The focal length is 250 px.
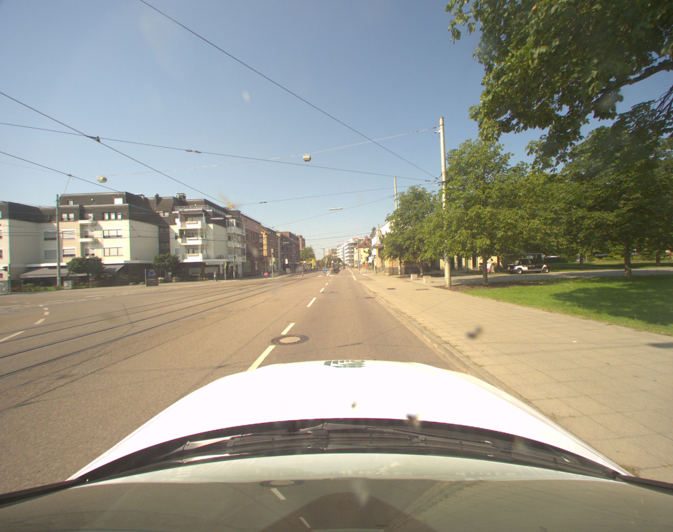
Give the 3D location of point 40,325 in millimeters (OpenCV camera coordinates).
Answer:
(-10389, 2084, 8694)

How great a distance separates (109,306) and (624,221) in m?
27.8

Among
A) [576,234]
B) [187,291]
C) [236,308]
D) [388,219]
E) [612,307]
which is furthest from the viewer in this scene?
[388,219]

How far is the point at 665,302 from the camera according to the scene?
6682 millimetres

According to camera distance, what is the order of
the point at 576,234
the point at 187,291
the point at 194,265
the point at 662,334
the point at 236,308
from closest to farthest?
the point at 662,334
the point at 236,308
the point at 576,234
the point at 187,291
the point at 194,265

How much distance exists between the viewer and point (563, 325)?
5.12 meters

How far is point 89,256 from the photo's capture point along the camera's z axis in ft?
126

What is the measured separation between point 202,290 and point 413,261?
73.0 feet

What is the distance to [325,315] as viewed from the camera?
823 centimetres

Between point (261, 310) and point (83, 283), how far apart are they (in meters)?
46.8

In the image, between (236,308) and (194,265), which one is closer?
(236,308)

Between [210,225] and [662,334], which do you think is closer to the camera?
[662,334]

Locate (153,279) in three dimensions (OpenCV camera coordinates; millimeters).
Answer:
(-25945, 2099, 34871)

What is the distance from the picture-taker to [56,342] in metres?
6.34

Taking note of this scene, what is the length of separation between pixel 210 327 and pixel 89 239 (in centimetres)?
4694

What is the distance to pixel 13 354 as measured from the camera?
18.1ft

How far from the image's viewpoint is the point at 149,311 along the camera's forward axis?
10.8 m

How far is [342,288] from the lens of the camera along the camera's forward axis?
58.9 feet

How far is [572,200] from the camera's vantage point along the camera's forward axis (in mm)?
14802

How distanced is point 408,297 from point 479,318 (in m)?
4.97

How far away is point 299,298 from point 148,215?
1742 inches

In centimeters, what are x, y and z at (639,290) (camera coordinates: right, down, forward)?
(1042, 91, 880)

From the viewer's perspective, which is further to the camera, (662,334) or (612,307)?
(612,307)
